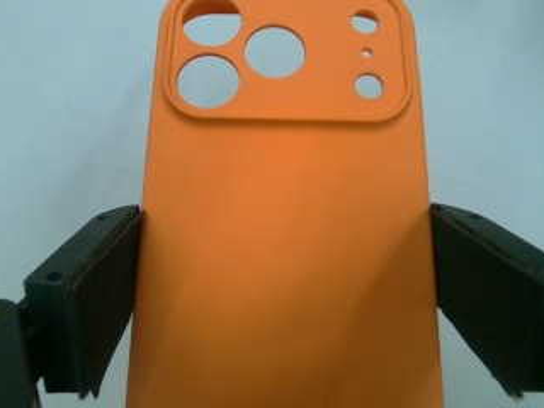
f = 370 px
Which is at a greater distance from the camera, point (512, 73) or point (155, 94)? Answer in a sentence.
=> I'd go with point (512, 73).
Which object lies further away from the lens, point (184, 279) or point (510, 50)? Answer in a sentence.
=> The more distant is point (510, 50).
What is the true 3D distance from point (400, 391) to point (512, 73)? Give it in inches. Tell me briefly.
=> approx 8.2 inches
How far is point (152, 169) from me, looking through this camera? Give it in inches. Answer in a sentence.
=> Its depth is about 3.4 inches.
